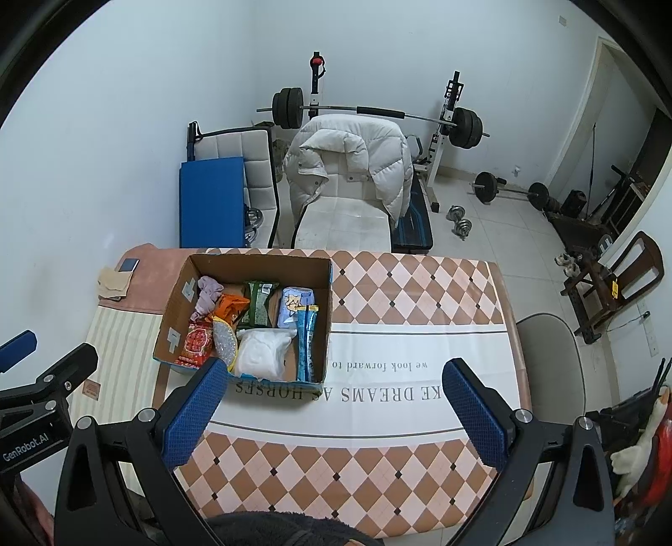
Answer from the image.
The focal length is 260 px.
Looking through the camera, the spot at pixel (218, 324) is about 470 millimetres away.
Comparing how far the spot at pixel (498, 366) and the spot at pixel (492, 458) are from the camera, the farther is the spot at pixel (498, 366).
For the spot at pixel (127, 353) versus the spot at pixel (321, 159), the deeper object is the spot at pixel (321, 159).
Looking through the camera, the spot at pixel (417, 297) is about 601 millimetres away.
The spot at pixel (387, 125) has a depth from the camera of 958 millimetres.
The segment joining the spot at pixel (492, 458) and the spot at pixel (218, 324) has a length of 497 millimetres.
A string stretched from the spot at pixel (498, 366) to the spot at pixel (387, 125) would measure 1012 millimetres.
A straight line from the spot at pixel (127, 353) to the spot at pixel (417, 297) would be 747 millimetres long.
